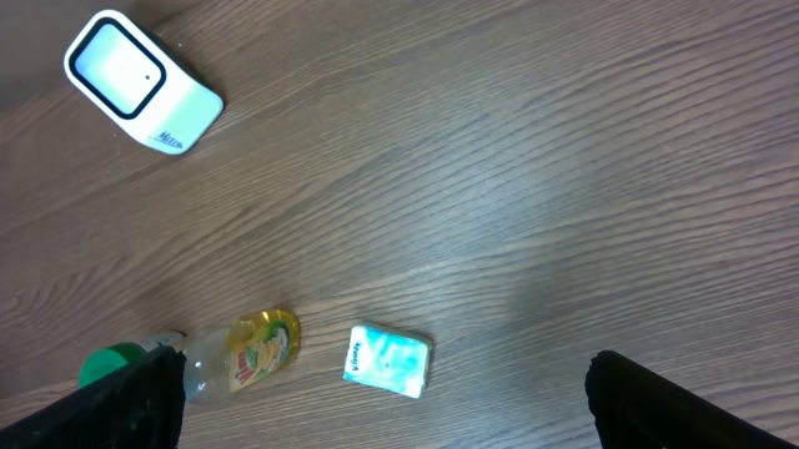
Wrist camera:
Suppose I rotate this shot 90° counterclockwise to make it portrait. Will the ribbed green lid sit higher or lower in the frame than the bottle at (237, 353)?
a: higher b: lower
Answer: b
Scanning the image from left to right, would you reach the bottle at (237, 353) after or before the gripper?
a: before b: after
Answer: a
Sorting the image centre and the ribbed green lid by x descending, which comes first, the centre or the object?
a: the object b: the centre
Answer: b
